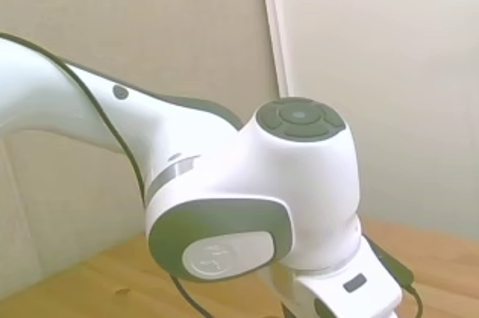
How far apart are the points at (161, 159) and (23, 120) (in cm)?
10.7
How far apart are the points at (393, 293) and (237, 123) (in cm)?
20.8
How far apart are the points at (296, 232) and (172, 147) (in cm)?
12.6
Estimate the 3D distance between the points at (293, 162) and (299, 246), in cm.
8.4
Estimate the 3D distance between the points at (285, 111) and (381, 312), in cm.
18.6
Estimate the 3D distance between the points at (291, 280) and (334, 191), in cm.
10.3
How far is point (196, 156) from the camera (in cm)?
47.5
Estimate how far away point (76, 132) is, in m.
0.50
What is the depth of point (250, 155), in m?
0.45
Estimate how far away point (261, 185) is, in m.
0.45
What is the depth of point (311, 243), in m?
0.49
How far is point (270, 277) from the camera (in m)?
0.62
